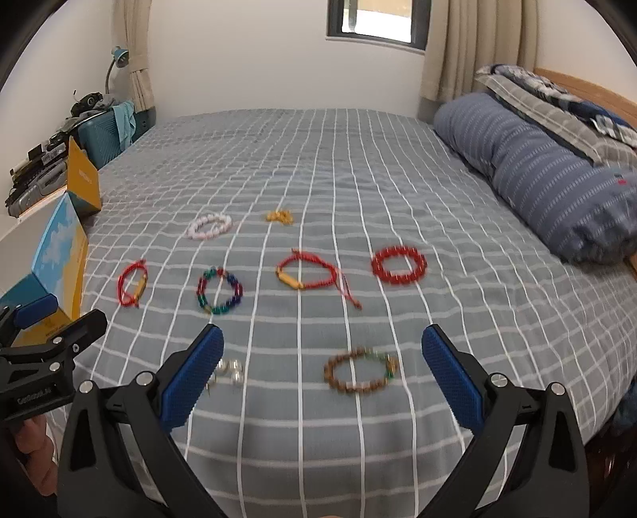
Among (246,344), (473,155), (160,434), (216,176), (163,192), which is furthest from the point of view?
(473,155)

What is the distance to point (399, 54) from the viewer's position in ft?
2.733

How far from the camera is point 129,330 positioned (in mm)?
218

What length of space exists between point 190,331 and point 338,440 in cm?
18.6

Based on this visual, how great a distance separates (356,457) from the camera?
15.0 centimetres

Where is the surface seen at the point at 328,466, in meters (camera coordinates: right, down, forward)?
(0.002, 0.164, 0.144)

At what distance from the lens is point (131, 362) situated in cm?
18.8

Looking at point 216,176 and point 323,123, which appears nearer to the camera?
point 216,176

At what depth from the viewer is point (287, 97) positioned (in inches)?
39.32

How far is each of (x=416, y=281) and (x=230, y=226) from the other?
11.54 inches

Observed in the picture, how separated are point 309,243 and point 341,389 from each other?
0.209m

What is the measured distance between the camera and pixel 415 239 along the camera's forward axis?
0.374 meters

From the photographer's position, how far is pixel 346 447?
15.7 cm

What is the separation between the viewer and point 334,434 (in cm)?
16.5

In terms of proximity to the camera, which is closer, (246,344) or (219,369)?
(219,369)

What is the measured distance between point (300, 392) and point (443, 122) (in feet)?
3.471

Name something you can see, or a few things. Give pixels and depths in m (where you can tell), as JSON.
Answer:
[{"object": "bed", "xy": [458, 327], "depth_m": 0.253}, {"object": "pale bracelet", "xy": [210, 225]}]

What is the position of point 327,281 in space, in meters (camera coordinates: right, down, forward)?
(0.003, 0.026, 0.292)
